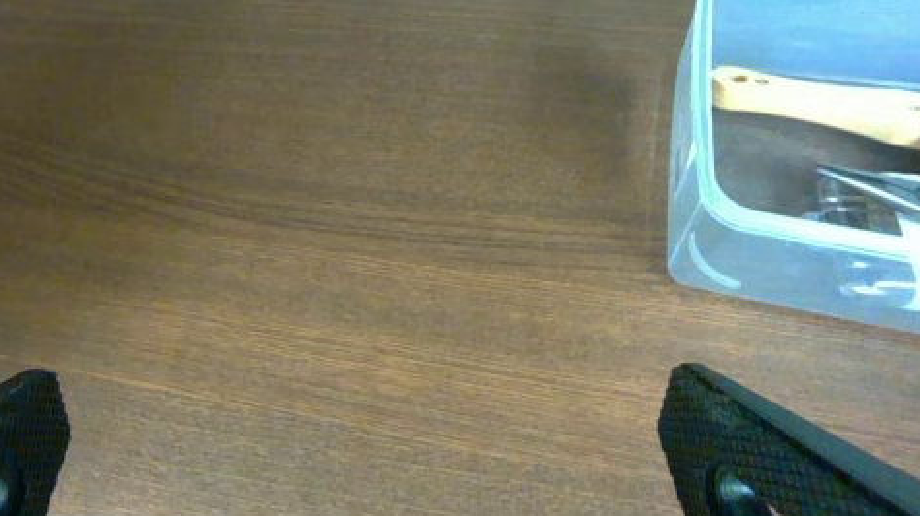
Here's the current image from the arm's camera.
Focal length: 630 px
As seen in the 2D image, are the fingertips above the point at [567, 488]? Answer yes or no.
yes
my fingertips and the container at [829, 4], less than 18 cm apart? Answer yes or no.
no
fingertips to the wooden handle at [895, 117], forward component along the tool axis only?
25.5 cm
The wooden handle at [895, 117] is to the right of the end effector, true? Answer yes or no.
yes
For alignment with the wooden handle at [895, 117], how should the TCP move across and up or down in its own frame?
right 29.1 cm, down 4.9 cm
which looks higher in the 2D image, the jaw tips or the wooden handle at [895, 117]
the wooden handle at [895, 117]
